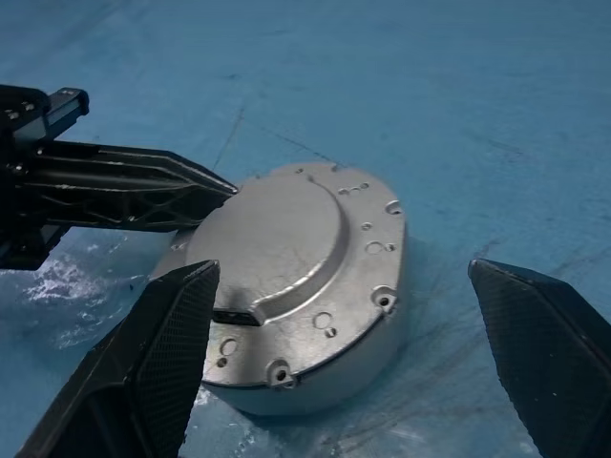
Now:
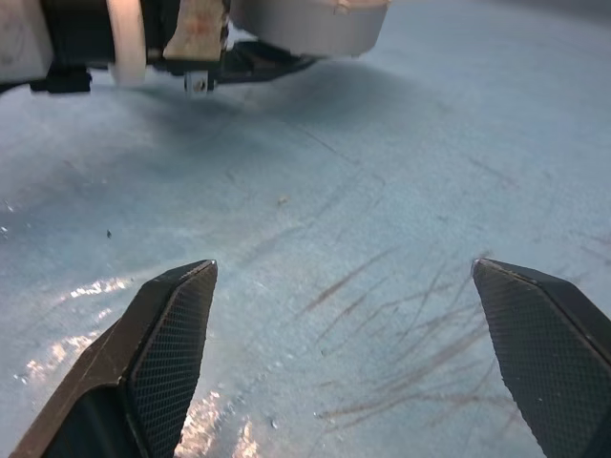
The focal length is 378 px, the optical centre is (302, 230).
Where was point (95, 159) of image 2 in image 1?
hidden
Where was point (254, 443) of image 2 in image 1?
out of view
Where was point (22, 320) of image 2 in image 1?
hidden
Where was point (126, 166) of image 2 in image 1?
hidden
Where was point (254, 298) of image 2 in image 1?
hidden
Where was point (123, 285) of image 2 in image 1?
hidden
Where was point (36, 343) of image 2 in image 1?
hidden
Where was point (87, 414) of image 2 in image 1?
on the gripper
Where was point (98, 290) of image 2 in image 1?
hidden
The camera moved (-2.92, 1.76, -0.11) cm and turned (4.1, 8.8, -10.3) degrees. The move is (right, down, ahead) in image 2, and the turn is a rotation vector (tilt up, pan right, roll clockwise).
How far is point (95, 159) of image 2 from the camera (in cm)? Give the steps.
Same point in image 1: hidden, so can't triangulate
Depth ≈ 18.5 cm
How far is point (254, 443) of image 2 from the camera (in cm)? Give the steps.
Same point in image 1: out of view, so can't triangulate
Depth ≈ 10.8 cm
